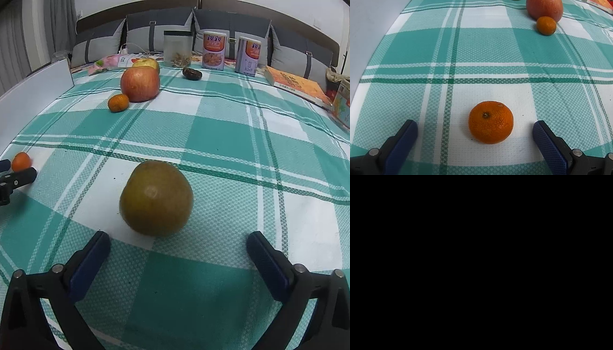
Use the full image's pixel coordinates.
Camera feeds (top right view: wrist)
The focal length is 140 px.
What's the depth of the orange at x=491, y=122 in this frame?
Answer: 93 mm, roughly.
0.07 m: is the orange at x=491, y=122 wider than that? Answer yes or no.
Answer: No
